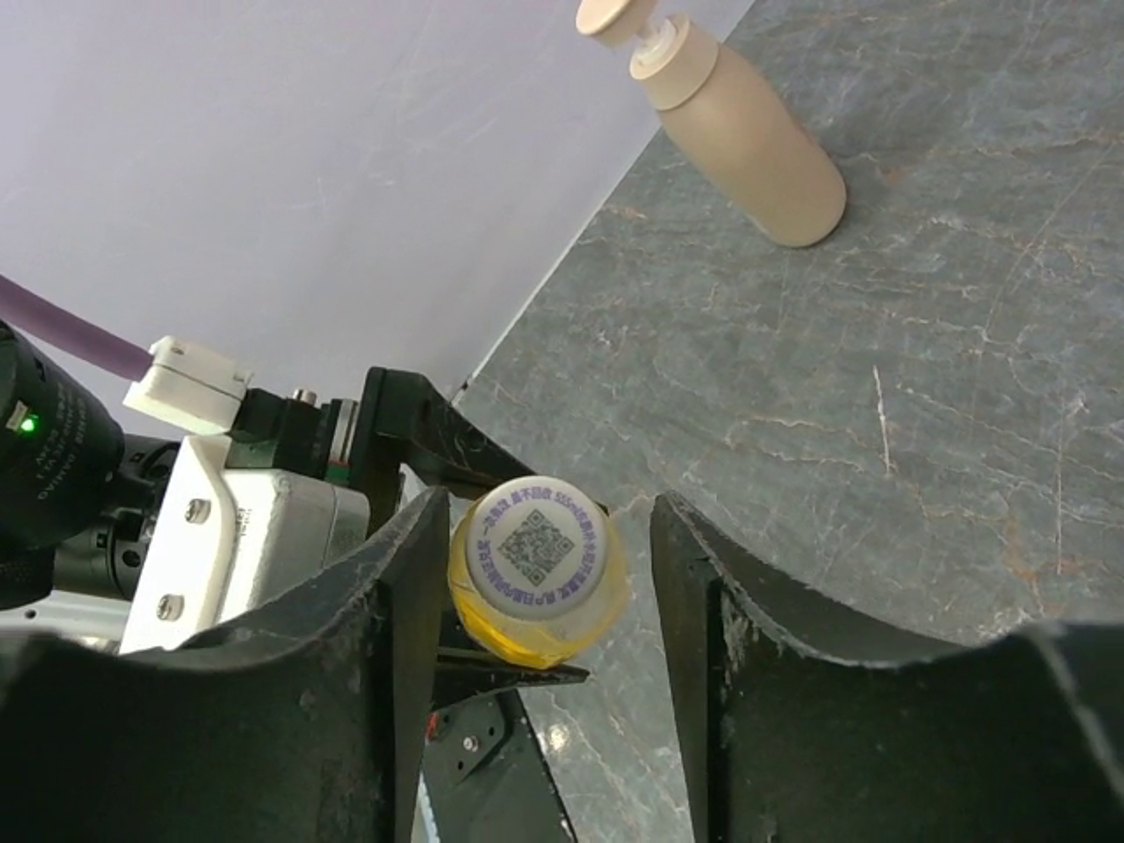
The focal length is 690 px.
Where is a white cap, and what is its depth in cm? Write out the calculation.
Location: (536, 548)
Endpoints: (537, 476), (537, 620)
Apparent size = 620 - 476 = 144 px
Physical size ≈ 2.9 cm
Depth = focal length * physical size / apparent size = 690 * 2.9 / 144 = 13.9 cm
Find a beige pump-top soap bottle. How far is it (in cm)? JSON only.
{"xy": [724, 115], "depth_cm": 38.4}
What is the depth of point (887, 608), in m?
0.345
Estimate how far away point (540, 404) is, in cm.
61.6
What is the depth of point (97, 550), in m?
0.212
